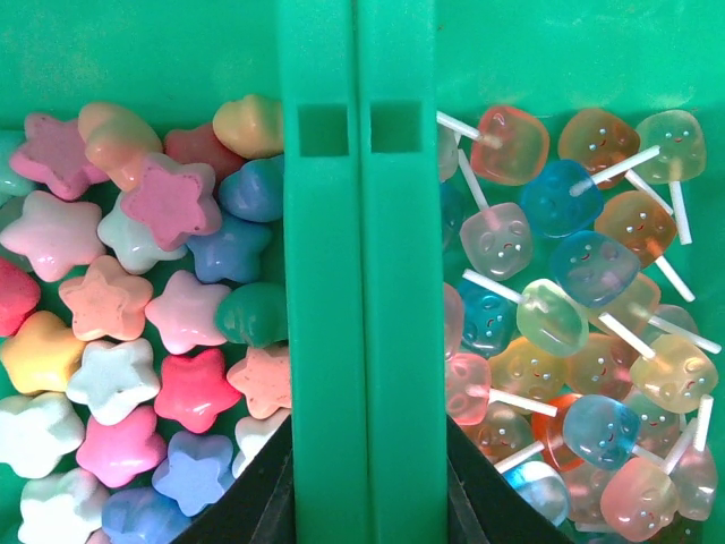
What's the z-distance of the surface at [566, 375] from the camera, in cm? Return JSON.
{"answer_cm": 14.0}
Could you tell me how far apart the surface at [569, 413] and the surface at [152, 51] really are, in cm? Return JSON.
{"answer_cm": 15.4}
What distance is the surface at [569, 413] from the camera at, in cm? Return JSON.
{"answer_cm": 13.5}
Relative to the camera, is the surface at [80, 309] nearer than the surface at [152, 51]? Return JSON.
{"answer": false}
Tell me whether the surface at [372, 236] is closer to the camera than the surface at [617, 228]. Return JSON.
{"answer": true}
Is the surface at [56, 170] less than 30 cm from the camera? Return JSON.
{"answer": true}
